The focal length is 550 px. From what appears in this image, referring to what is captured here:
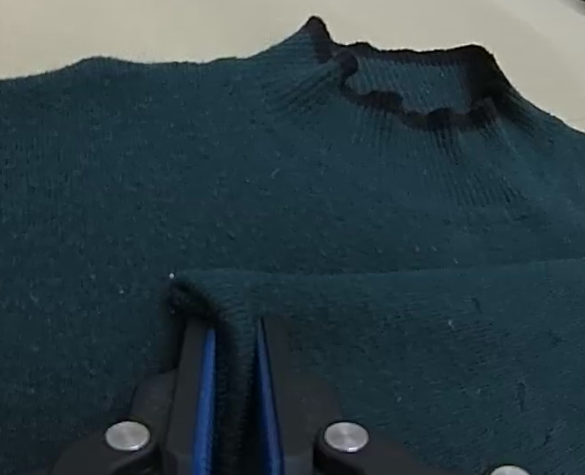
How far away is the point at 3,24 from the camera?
162 mm

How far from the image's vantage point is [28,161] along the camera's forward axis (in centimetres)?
12.5

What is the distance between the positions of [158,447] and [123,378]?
32 millimetres

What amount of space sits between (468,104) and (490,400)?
0.133 metres

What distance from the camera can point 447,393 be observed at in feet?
0.426

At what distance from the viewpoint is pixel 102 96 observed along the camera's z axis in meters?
0.146

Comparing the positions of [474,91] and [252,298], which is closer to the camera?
[252,298]

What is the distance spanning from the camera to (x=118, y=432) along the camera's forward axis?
0.077 m

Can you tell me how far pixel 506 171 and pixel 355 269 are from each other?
0.094 m

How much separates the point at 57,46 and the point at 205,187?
7.9cm

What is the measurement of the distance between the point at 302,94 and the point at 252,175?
4.6cm

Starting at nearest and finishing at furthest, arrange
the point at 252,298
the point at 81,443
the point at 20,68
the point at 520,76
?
1. the point at 81,443
2. the point at 252,298
3. the point at 20,68
4. the point at 520,76

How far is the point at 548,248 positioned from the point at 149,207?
14.1 cm

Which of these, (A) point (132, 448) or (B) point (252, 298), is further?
(B) point (252, 298)

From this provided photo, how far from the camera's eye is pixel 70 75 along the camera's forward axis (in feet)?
0.475

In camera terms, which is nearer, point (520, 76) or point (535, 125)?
point (535, 125)

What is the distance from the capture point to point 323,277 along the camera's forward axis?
13.9 centimetres

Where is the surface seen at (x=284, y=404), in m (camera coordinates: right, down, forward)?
(-0.001, 0.029, 0.091)

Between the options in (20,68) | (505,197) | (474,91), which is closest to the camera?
(20,68)

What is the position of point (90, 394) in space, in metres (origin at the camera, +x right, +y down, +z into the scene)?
(-0.040, 0.032, 0.100)

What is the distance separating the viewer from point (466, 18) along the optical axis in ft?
0.995

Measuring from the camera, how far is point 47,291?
0.357 ft

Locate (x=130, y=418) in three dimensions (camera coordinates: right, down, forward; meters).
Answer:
(-0.026, 0.031, 0.084)
